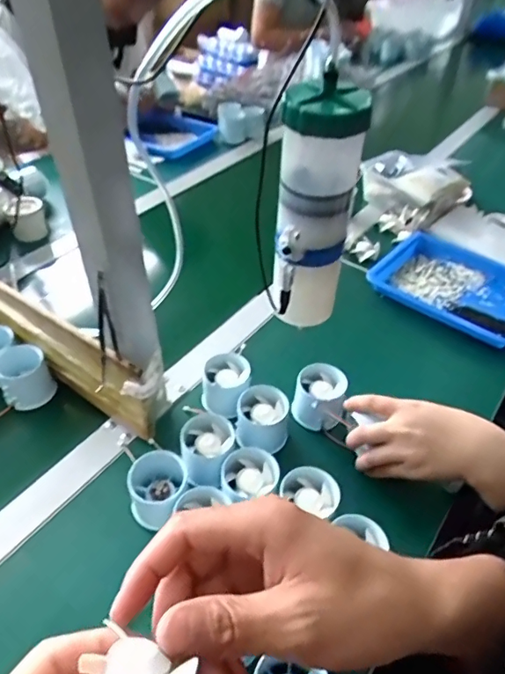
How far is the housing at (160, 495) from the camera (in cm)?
45.1
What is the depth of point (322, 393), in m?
0.508
